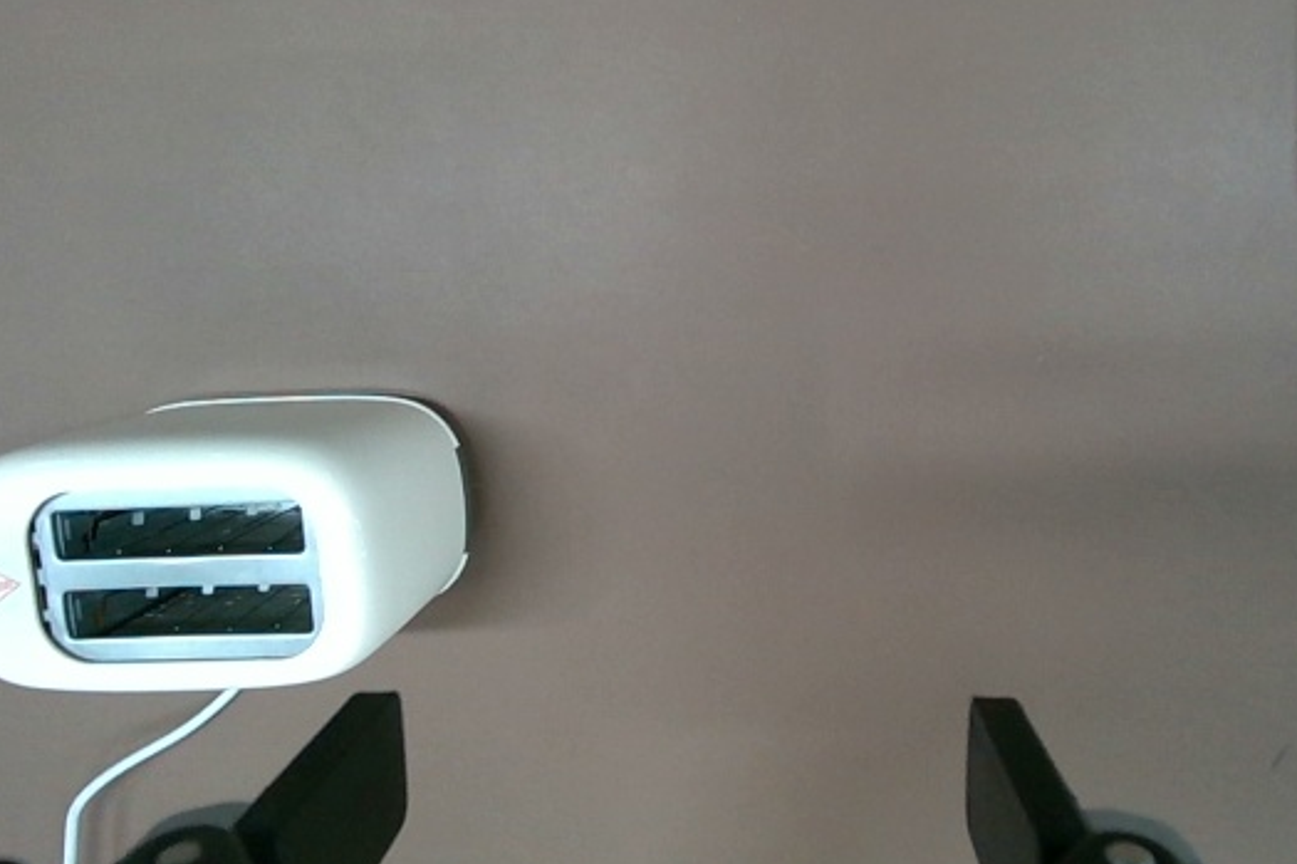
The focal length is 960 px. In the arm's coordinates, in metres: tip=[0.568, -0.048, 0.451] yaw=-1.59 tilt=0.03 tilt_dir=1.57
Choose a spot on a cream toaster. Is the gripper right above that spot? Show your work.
Cream toaster: at (196, 555)
Going straight down, the gripper lands at: (752, 426)
Offset right in the image ≈ -0.285 m
Offset up in the image ≈ -0.044 m
Image right, in the arm's axes = (cos(yaw), sin(yaw)) = (cos(-1.59), sin(-1.59)) = (-0.019, -1.000)
Image up, in the arm's axes = (-sin(yaw), cos(yaw)) = (1.000, -0.019)
Move = offset right × image right + offset up × image up = -0.285 × (-0.019, -1.000) + (-0.044) × (1.000, -0.019) = (-0.039, 0.286) m
New position = tip + move = (0.568, -0.048) + (-0.039, 0.286) = (0.529, 0.238) m
Distance to move = √((-0.039)² + 0.286²) = 0.289 m
Lined up (within 0.02 m)? 0.289 ≥ 0.02, so no
